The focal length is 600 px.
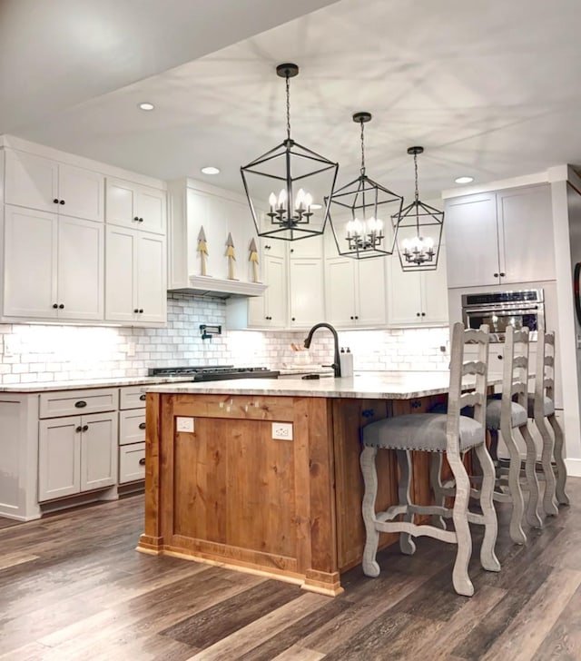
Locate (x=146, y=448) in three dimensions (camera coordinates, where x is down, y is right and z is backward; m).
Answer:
(0.63, -0.77, -3.20)

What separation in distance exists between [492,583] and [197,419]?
1.56m

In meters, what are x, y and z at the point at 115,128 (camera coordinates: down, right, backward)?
(-1.38, -1.19, -4.09)

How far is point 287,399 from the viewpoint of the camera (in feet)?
8.93

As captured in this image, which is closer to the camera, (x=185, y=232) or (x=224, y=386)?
(x=224, y=386)

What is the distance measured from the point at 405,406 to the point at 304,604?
1.32m

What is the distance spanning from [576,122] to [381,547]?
3153mm

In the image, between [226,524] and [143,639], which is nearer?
[143,639]

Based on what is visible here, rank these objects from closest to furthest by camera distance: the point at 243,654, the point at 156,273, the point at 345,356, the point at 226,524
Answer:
the point at 243,654 → the point at 226,524 → the point at 345,356 → the point at 156,273

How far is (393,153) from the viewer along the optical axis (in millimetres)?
4688

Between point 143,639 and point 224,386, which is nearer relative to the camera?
point 143,639

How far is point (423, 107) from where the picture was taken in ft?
12.5

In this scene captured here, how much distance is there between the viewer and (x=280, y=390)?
268cm

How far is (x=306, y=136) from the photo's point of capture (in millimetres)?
4305

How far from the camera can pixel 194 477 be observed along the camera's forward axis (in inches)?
120

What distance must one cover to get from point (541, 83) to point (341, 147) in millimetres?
1468

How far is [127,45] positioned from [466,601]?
107 inches

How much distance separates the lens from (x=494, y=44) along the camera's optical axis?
121 inches

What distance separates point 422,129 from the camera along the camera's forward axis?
4.19 meters

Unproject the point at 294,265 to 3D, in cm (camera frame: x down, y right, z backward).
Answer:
(-73, 5, -676)

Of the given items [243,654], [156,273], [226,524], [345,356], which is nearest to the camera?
[243,654]

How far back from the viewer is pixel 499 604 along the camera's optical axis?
2.37 meters

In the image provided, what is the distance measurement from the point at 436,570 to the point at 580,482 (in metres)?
2.48
